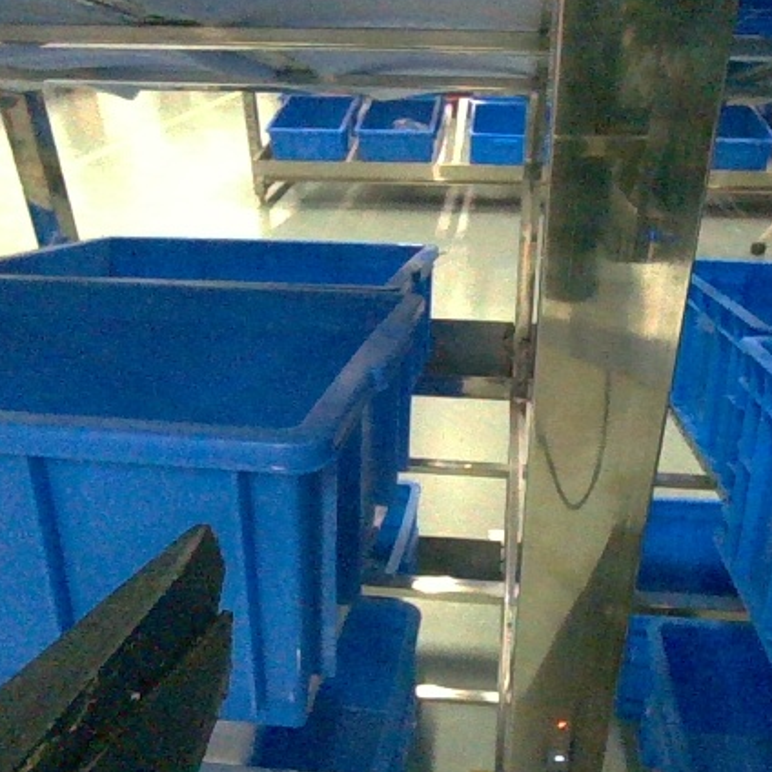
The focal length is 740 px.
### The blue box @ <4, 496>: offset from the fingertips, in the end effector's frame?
22.6 cm to the left, 15.3 cm down and 20.0 cm forward

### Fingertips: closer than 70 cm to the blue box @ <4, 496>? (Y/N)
Y

